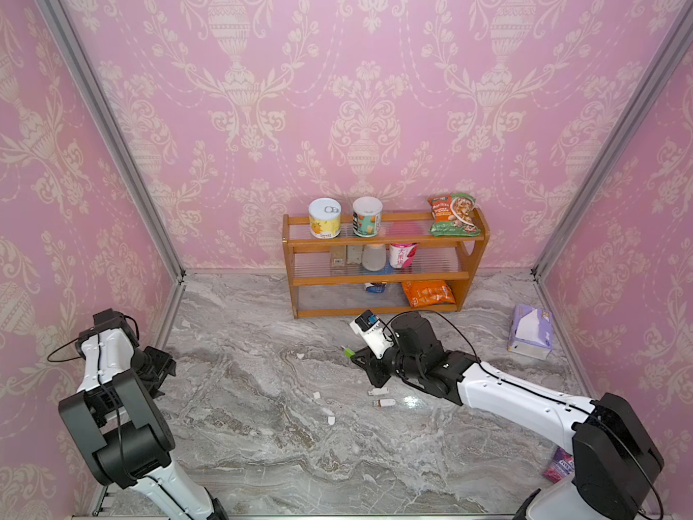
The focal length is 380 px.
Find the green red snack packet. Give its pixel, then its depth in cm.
(454, 215), 88.9 cm
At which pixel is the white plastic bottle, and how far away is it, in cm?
(374, 255), 100.7 cm
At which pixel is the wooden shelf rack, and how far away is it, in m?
(405, 267), 1.007 m
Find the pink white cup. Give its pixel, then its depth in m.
(402, 255), 0.984 m
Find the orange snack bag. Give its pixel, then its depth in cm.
(420, 293), 111.4 cm
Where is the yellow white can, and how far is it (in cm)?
(325, 213), 86.6 cm
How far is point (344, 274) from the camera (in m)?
1.045
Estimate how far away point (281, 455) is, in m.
0.865
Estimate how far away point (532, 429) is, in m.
0.522
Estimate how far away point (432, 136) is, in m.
0.912
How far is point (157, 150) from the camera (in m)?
0.945
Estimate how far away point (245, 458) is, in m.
0.862
